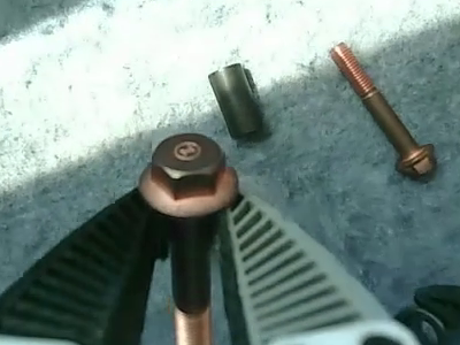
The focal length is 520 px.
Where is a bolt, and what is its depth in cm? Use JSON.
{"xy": [418, 163], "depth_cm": 25.1}
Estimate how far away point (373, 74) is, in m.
0.257
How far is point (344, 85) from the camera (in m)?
0.259
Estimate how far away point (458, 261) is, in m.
0.255
